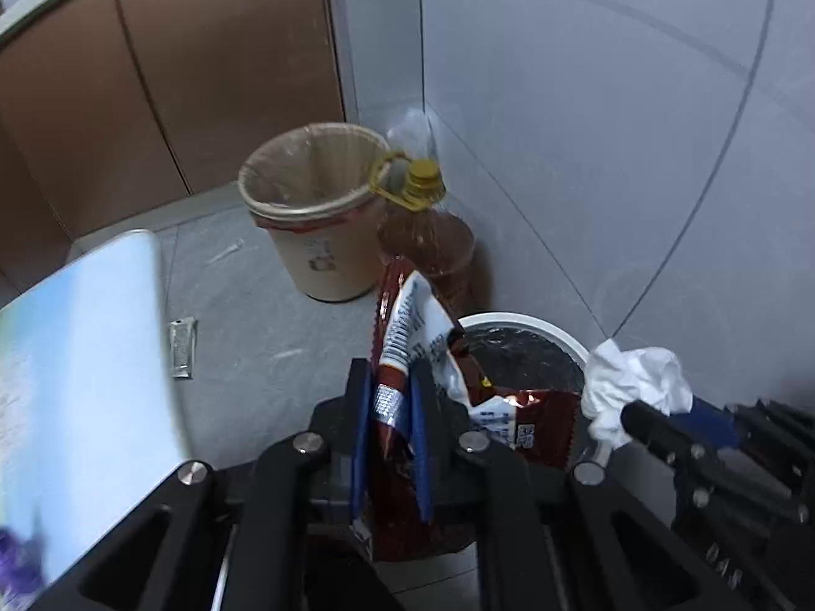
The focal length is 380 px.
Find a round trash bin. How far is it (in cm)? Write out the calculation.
Pixel: (305, 182)
Edges: (306, 293), (314, 124)
Size in pixels = sqrt((314 - 306)^2 + (293 - 124)^2) = 169 px
True size: about 34.1 cm
Distance = focal length * true size / size in pixels = 380 * 34.1 / 169 = 76.7 cm
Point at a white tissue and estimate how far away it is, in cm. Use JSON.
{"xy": [647, 373], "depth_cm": 14.6}
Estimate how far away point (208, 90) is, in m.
0.729
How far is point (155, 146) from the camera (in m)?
0.774
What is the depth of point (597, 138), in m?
0.297
